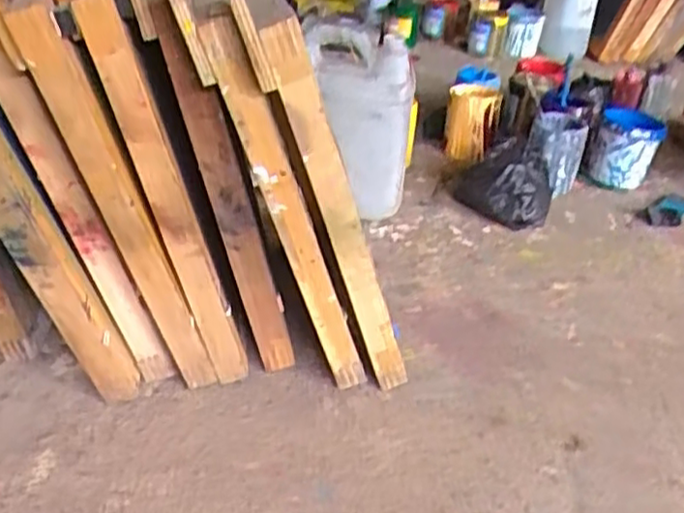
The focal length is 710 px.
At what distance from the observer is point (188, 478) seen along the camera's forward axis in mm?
742

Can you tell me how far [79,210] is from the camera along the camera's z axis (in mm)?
713

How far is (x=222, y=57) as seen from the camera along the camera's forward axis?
64.8 cm

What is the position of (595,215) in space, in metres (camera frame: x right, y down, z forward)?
(0.448, -0.073, 1.286)

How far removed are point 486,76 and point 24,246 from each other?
1.098 m

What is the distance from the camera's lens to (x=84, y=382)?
0.837 meters

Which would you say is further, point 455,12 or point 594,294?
point 455,12

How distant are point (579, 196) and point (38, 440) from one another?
1.010 metres

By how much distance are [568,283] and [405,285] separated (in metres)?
0.246

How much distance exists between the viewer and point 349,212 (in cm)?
73.3

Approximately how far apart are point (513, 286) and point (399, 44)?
401 millimetres

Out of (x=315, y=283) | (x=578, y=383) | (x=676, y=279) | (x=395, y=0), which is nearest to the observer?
(x=315, y=283)

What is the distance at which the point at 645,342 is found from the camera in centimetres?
98.5

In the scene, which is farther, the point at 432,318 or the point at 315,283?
the point at 432,318

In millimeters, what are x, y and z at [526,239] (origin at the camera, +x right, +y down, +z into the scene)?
(307, -28, 1204)

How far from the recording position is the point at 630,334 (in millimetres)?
995

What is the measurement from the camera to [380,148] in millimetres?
1114

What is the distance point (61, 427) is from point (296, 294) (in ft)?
1.024

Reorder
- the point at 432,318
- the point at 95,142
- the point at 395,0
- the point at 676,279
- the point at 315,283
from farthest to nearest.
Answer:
the point at 395,0 > the point at 676,279 > the point at 432,318 > the point at 315,283 > the point at 95,142

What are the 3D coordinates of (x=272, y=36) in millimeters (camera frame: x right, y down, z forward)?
(-62, -195, 631)

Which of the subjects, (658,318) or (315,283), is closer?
(315,283)

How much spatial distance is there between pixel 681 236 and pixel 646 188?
6.97 inches
